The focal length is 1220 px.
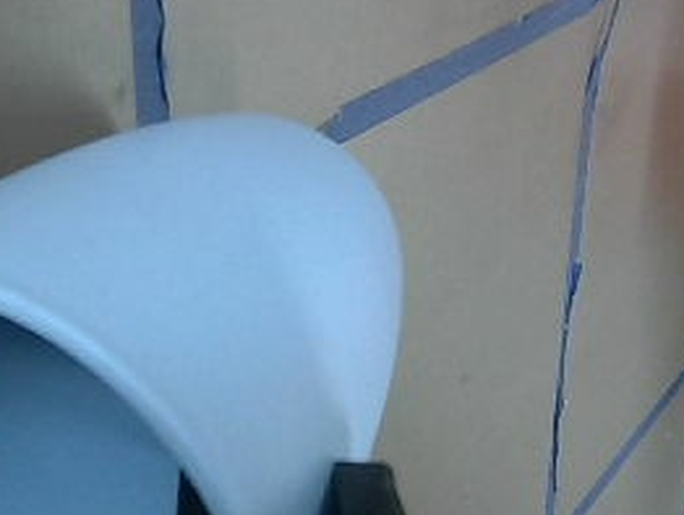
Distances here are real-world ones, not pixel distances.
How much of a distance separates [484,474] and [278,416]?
1.040ft

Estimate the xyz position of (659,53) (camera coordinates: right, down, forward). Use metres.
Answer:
(0.127, -0.083, 0.511)

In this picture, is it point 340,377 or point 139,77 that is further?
point 139,77

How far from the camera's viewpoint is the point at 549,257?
17.98 inches

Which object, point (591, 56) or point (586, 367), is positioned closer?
point (591, 56)

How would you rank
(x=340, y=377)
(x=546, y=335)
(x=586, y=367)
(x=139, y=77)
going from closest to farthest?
(x=340, y=377) → (x=139, y=77) → (x=546, y=335) → (x=586, y=367)

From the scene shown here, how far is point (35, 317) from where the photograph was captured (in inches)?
5.09

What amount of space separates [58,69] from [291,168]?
0.053m

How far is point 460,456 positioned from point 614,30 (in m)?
0.165

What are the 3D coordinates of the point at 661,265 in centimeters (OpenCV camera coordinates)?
(14.8, 0.3, 59.4)

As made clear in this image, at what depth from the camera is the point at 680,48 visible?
535 millimetres

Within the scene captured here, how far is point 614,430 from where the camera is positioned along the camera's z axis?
0.592m

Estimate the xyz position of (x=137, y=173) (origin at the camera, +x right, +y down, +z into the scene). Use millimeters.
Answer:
(-27, -11, 158)

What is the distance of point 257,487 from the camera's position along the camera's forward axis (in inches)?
5.32

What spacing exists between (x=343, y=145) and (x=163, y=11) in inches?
3.30

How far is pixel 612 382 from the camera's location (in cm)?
56.9

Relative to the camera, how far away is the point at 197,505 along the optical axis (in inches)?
5.38

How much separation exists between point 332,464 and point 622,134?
36.9 centimetres

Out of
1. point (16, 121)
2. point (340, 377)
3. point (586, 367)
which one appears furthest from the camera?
point (586, 367)

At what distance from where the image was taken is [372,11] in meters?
0.301

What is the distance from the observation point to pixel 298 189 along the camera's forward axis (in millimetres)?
178
